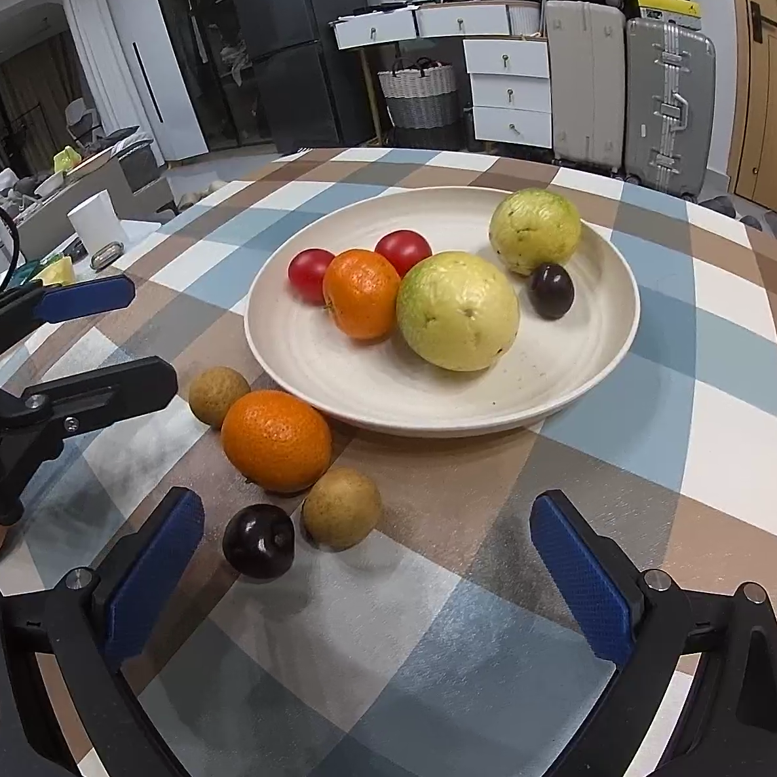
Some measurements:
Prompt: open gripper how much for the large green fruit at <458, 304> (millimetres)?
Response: 53 mm

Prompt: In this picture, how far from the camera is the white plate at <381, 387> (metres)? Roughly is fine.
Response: 0.19 m

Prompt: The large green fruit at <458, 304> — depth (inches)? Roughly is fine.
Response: 6 in

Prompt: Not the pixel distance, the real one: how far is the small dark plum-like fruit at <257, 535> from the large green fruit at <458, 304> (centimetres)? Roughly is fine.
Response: 11 cm

